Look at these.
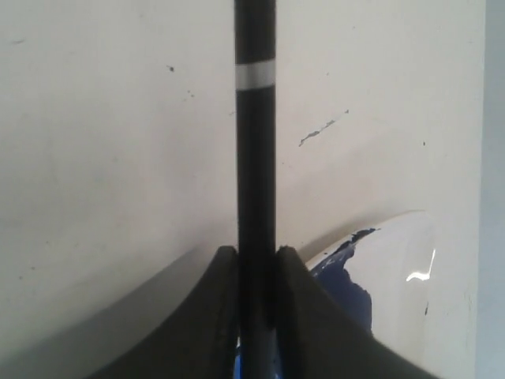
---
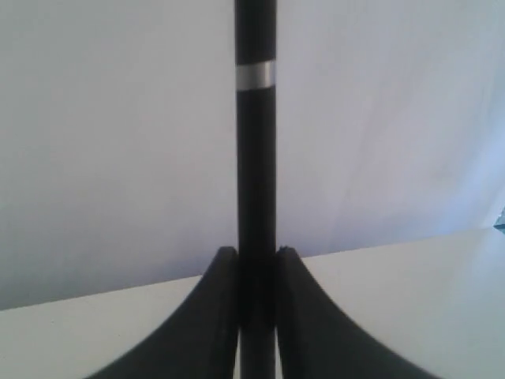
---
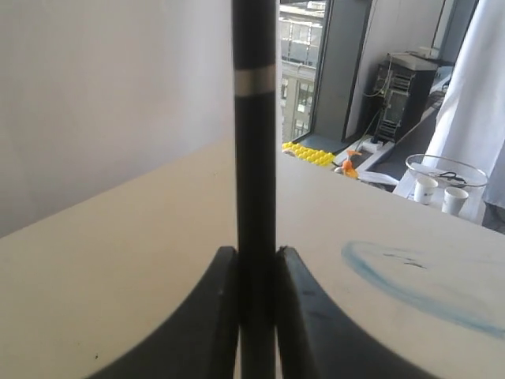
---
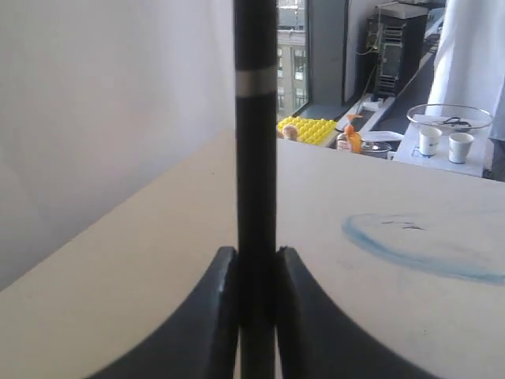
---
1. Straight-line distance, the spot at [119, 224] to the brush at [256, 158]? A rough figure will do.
The 3D distance between the spot at [119, 224] and the brush at [256, 158] comes to 0.42m.
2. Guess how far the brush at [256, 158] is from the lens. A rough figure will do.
In camera coordinates, the brush at [256, 158] has a depth of 0.09m.
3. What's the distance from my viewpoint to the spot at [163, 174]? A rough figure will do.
Measured from the camera, the spot at [163, 174] is 0.56m away.
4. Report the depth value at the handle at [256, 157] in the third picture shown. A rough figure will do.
Measured from the camera, the handle at [256, 157] in the third picture shown is 0.09m away.
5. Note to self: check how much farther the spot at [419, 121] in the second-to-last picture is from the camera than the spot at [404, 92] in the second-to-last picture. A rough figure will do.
The depth of the spot at [419, 121] in the second-to-last picture exceeds that of the spot at [404, 92] in the second-to-last picture by 0.51m.
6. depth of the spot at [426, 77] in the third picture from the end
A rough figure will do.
The camera is separated from the spot at [426, 77] in the third picture from the end by 0.54m.
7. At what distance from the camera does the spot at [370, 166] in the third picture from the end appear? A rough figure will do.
The depth of the spot at [370, 166] in the third picture from the end is 0.59m.
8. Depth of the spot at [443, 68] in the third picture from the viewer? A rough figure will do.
The estimated depth of the spot at [443, 68] in the third picture from the camera is 2.44m.
